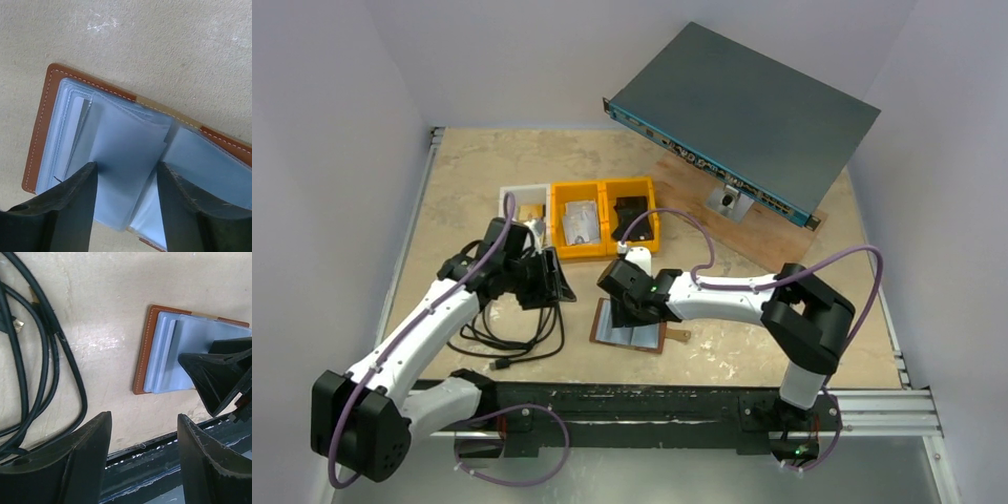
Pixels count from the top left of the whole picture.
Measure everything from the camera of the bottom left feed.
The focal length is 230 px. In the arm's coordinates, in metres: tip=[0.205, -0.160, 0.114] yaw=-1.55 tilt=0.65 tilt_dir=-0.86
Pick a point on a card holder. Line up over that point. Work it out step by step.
Card holder: pixel (166, 351)
Going straight down, the gripper lands at: (93, 364)
Offset right in the image: about 0.080 m
Offset up in the image: about 0.003 m
Image right, in the arm's axes = (cos(yaw), sin(yaw)) = (cos(-1.55), sin(-1.55)) = (0.021, -1.000)
Image up, in the arm's axes = (-sin(yaw), cos(yaw)) = (1.000, 0.021)
Move = offset right * image right + offset up * image up = 0.080 * (0.021, -1.000) + 0.003 * (1.000, 0.021) = (0.005, -0.080) m
Goal = tip + move = (0.205, -0.160) + (0.005, -0.080) = (0.210, -0.240) m
Distance to move = sqrt(0.005^2 + (-0.080)^2) = 0.080 m
Already lined up (within 0.02 m)? 0.080 >= 0.02, so no
